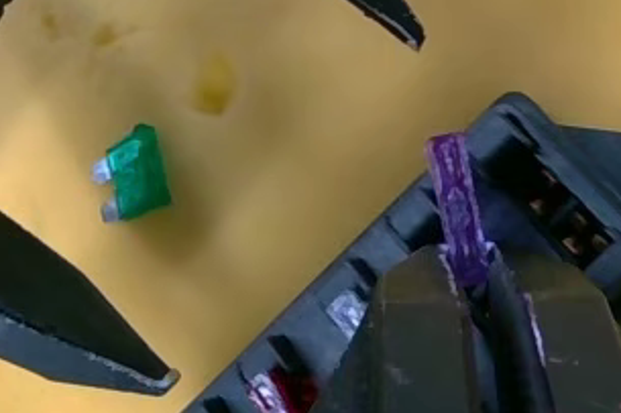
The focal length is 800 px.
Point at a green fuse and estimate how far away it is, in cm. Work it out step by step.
Pixel: (129, 171)
Endpoints: (121, 139), (141, 216)
Size in pixels = sqrt((141 - 121)^2 + (216 - 139)^2) = 80 px
Real size: about 1.8 cm
Distance = focal length * real size / size in pixels = 800 * 1.8 / 80 = 18.0 cm
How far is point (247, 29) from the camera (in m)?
0.172
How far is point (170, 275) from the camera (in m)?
0.170
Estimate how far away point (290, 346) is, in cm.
12.5
